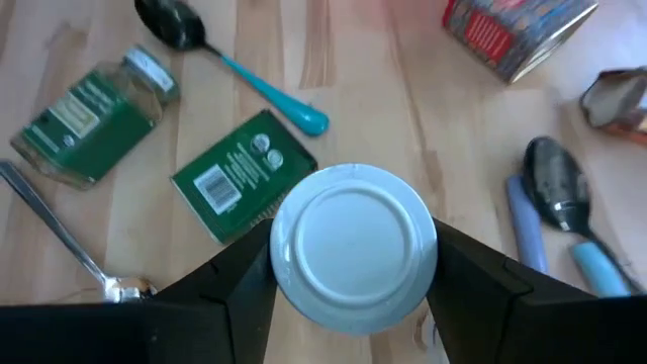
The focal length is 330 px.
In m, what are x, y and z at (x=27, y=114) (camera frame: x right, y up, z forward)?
(-0.243, 0.054, 0.269)

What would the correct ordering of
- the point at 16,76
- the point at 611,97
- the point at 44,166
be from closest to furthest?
the point at 44,166
the point at 611,97
the point at 16,76

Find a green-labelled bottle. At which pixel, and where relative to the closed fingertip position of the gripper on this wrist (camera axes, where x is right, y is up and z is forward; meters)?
(91, 115), offset (-0.164, 0.061, 0.109)

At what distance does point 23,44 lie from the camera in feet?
0.96

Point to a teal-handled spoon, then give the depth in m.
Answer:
(238, 70), 0.271 m

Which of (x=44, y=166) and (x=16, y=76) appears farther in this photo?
(x=16, y=76)

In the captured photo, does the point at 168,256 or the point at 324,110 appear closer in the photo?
the point at 168,256

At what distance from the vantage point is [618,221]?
0.736 ft

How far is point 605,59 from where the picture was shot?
0.884 ft

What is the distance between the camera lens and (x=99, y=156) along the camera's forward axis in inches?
9.07

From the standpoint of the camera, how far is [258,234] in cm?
9.3

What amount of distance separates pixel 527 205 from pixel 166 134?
26.9 centimetres

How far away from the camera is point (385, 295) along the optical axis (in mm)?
83

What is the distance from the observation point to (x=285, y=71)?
0.28 meters

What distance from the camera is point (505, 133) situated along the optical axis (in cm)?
25.0

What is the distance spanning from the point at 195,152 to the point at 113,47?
5.36 inches

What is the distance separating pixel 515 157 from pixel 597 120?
0.07m

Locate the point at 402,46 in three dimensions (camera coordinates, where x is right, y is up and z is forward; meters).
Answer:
(0.069, 0.114, 0.280)

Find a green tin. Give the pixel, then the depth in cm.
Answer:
(243, 173), 21.4 cm

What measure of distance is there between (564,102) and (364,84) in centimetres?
15.8
